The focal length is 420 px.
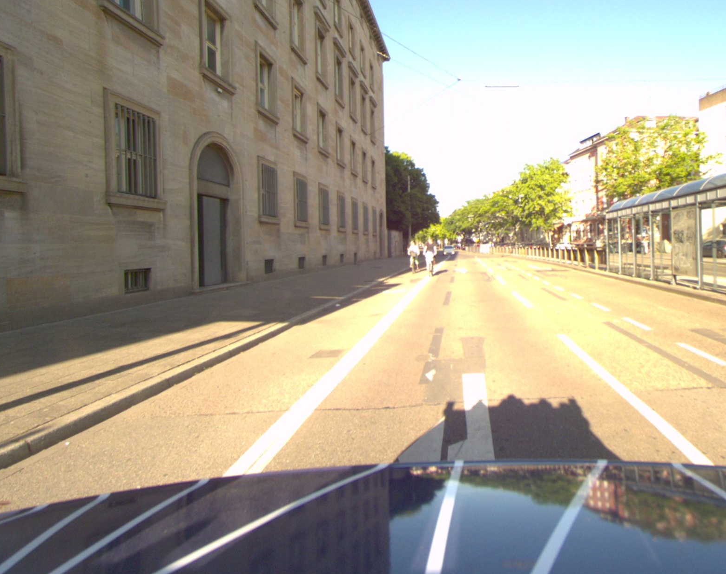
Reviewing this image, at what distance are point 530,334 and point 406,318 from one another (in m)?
3.18

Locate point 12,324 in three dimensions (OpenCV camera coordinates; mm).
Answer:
(-5541, 553, 8601)

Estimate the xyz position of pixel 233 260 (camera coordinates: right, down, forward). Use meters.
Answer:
(-4.05, -0.94, 15.44)

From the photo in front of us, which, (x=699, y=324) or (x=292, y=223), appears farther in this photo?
(x=292, y=223)

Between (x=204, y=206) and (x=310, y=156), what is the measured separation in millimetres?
8875

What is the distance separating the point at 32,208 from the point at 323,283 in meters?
10.1

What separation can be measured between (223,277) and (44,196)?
6585mm

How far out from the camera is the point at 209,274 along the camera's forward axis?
1423 centimetres

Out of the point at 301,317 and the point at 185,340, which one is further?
the point at 301,317

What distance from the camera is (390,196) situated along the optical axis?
50.9 meters

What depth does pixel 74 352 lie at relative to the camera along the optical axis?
761 cm

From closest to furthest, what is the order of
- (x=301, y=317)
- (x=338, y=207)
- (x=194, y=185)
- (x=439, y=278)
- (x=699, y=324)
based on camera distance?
1. (x=699, y=324)
2. (x=301, y=317)
3. (x=194, y=185)
4. (x=439, y=278)
5. (x=338, y=207)

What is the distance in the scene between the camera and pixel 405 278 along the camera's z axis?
68.8 ft

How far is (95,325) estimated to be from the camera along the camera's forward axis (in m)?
9.67

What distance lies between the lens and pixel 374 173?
36.8 metres

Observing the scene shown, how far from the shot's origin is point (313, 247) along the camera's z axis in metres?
22.2

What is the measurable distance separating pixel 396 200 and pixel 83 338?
45649 millimetres

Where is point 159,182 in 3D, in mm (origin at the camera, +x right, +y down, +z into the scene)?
(-4796, -2633, 11693)

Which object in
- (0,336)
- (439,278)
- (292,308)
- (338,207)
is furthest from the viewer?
(338,207)

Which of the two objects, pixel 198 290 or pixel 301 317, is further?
pixel 198 290

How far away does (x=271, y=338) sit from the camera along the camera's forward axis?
834 centimetres

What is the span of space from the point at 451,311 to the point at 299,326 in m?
3.45

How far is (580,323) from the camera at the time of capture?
7690mm
